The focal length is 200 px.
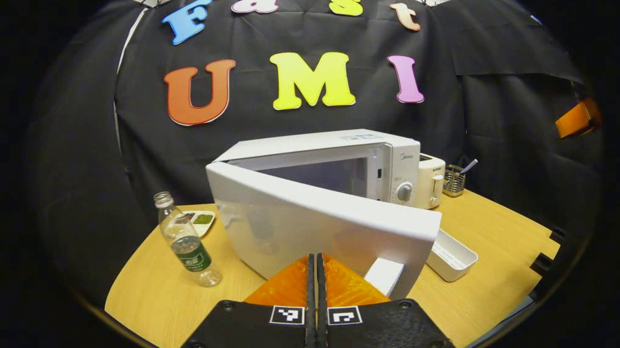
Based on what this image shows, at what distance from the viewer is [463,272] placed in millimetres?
221

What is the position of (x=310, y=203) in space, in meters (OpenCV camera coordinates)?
(0.000, 0.026, 0.154)

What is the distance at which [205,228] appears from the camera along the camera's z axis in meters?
0.48

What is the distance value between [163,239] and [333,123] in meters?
0.78

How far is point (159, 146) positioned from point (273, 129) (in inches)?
19.34

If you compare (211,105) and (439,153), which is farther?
(439,153)

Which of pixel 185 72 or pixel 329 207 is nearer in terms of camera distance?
pixel 329 207

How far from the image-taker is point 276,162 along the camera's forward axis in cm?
31.9

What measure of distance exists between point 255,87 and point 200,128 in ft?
0.92

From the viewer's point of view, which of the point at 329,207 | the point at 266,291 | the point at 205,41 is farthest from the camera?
the point at 205,41

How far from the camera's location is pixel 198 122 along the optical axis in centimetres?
64.9

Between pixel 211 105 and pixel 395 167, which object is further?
pixel 211 105

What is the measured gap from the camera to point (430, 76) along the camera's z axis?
0.76 metres

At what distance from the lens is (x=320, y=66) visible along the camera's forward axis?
0.71 meters

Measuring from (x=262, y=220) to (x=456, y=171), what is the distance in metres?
0.68

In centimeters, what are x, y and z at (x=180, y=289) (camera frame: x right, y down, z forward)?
(-26.4, 26.2, 25.7)

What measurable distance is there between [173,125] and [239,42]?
47.2cm

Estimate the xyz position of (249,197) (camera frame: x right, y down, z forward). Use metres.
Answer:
(-0.069, 0.030, 0.212)

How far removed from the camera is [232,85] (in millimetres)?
651

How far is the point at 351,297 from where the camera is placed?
8.3 cm

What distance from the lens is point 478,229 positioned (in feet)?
1.14

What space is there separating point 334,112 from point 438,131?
58.3cm

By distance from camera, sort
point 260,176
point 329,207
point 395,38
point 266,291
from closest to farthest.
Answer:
point 266,291 < point 329,207 < point 260,176 < point 395,38
